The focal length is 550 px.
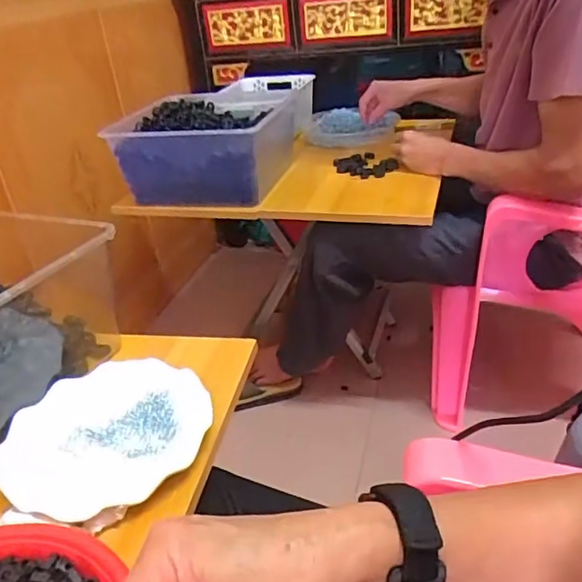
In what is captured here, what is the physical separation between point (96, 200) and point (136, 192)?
0.481 m

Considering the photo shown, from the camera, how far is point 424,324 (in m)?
1.491

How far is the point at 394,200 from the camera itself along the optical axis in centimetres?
103.8

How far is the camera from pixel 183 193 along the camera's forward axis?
1.049 m

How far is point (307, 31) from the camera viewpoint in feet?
5.372

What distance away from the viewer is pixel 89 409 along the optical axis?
53.7cm

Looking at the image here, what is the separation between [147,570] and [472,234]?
33.82 inches

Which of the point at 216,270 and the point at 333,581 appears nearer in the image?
the point at 333,581

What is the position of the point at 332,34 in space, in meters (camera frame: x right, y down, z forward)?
(0.126, -0.769, 1.642)

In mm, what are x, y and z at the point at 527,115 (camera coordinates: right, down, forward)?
(400, -297, 929)

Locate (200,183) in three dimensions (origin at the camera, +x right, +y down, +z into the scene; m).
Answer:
(-0.169, -0.200, 1.026)

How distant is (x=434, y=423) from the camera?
1.220 meters

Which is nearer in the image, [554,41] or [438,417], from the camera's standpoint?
[554,41]

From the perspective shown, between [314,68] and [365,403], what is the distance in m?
1.015

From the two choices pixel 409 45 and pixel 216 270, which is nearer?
pixel 409 45

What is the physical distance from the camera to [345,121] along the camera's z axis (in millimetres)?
1385

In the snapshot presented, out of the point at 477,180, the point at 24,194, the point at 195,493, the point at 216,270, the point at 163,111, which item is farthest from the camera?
the point at 216,270

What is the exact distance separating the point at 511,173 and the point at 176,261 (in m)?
1.261

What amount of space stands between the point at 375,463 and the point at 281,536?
0.969 m

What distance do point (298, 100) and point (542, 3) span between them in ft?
2.097

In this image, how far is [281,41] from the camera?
1.666 m

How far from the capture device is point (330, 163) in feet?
3.943

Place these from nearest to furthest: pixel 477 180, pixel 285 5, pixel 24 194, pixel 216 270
pixel 477 180, pixel 24 194, pixel 285 5, pixel 216 270
